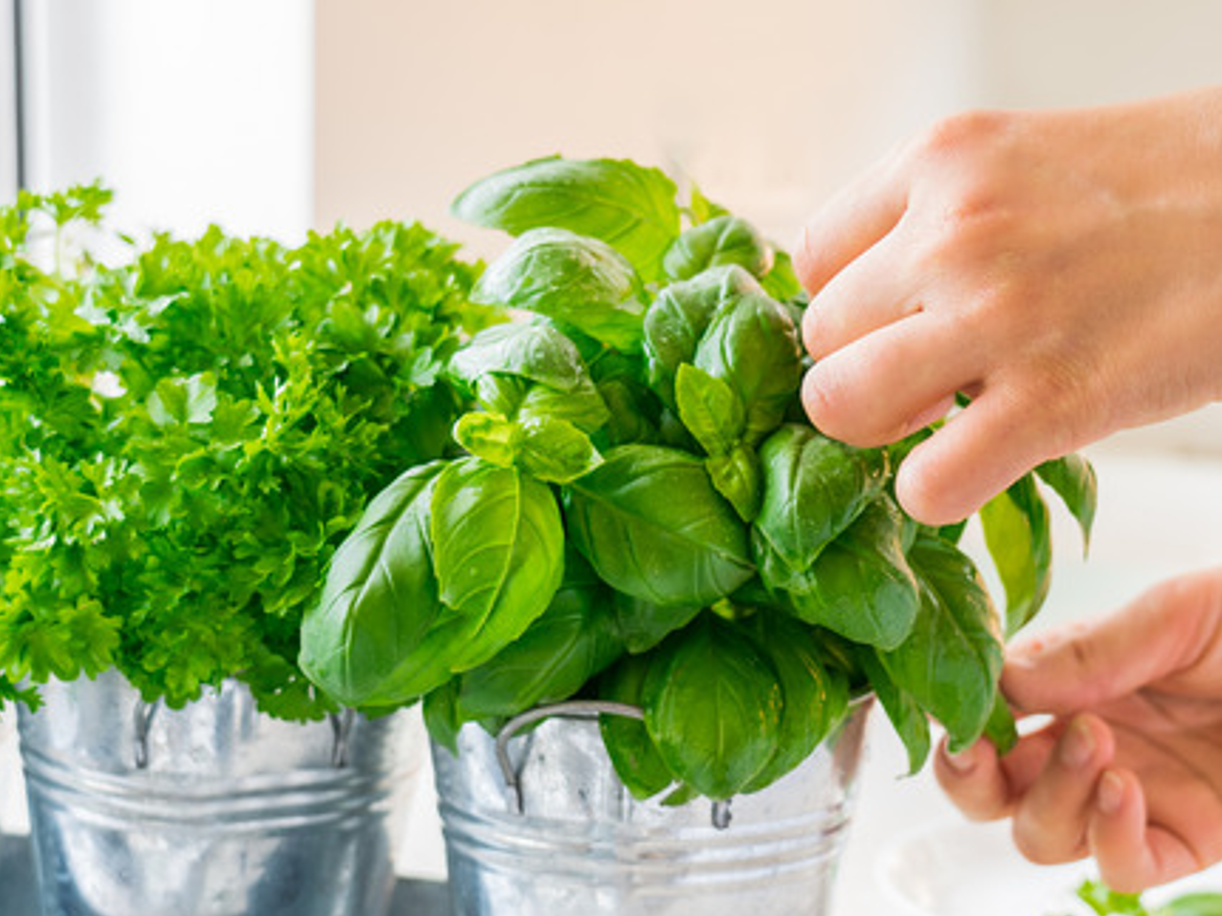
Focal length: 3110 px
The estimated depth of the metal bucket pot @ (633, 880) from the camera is 82 cm.
